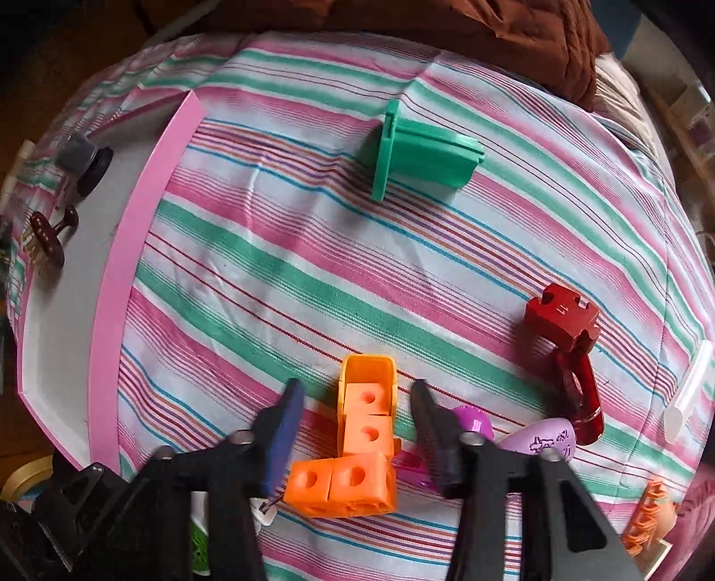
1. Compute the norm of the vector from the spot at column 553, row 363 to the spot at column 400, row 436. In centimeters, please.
around 10.5cm
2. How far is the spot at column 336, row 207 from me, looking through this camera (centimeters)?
around 15.0cm
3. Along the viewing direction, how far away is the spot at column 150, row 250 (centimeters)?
around 14.6cm
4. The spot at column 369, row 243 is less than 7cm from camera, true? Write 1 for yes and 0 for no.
0
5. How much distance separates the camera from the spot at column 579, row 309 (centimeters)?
around 11.7cm
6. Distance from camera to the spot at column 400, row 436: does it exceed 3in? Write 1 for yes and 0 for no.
1
